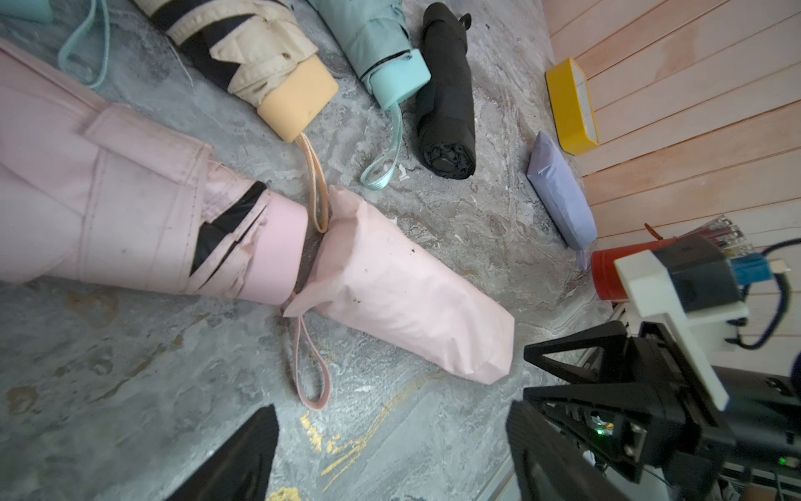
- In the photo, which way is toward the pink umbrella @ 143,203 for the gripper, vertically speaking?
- up
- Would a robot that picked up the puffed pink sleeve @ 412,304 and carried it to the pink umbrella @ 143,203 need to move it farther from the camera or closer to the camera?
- closer
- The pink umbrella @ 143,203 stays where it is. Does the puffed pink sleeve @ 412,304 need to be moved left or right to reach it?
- left
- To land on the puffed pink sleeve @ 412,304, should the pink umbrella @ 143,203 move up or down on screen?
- down
